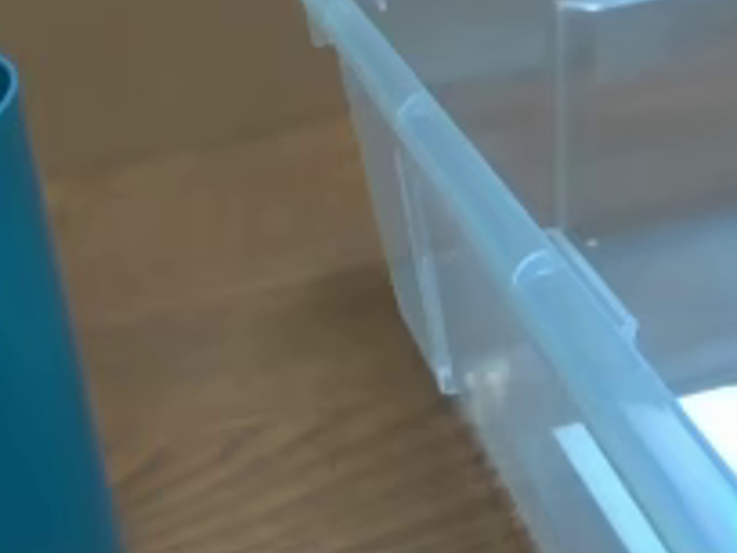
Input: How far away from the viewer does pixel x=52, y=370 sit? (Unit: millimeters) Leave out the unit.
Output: 255
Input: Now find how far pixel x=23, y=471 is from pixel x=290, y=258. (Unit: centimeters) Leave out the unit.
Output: 25
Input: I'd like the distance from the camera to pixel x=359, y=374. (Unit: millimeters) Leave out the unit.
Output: 420
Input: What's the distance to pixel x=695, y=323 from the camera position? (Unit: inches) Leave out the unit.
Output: 16
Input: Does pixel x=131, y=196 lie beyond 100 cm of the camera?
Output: nope
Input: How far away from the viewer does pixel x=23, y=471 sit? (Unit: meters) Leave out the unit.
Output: 0.25
